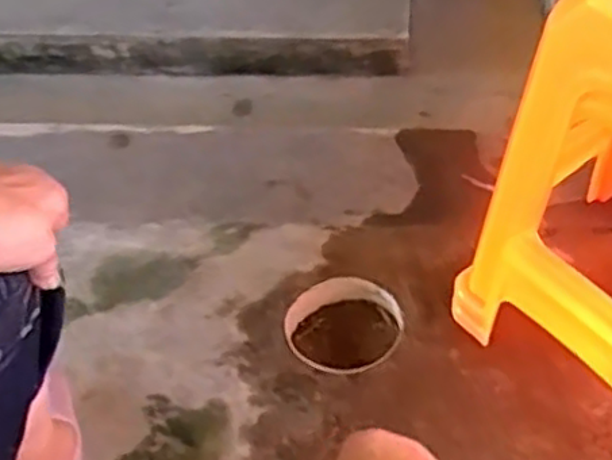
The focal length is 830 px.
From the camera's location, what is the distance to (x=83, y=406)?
3.456 ft

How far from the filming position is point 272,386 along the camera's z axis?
42.33 inches

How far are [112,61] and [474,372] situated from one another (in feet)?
3.32

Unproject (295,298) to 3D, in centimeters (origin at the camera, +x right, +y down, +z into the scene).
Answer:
(-1.3, 9.3, 115.5)

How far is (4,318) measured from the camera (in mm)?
594

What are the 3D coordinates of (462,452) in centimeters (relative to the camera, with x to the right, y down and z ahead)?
(18.7, 26.3, 98.6)

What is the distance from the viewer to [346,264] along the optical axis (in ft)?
3.89

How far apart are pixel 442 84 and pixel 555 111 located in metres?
0.79

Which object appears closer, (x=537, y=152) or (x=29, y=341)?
(x=29, y=341)

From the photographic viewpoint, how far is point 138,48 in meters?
1.65

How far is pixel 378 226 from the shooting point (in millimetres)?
1222

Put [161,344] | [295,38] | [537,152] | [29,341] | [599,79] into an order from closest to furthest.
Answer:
1. [29,341]
2. [599,79]
3. [537,152]
4. [161,344]
5. [295,38]

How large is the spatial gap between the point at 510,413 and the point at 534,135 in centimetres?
36.2

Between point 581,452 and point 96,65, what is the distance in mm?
1192

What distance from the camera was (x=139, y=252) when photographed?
122.9 cm

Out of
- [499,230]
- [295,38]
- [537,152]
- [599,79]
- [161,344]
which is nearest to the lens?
[599,79]

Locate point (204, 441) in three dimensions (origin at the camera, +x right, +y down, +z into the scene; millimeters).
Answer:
(-118, 250, 1017)

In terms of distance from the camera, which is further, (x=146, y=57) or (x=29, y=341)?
(x=146, y=57)

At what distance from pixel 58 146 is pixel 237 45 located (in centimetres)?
42.4

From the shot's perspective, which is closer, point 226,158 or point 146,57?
point 226,158

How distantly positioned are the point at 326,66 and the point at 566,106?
0.88 meters

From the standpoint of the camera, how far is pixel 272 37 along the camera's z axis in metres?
1.61

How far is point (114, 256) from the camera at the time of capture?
1.22 meters
